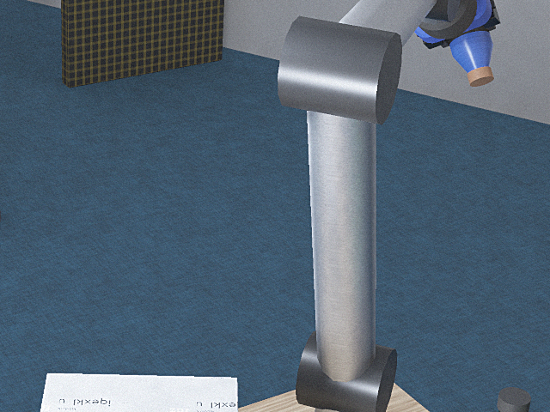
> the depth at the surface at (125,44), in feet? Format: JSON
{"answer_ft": 13.7}
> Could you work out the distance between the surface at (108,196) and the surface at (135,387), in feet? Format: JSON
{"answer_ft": 7.5}
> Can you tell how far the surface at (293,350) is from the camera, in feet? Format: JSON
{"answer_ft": 9.7}
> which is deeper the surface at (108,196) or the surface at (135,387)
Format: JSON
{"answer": "surface at (108,196)"}
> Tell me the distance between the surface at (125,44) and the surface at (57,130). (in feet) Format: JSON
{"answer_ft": 1.4}
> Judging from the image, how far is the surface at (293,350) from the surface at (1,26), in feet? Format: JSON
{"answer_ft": 6.6}
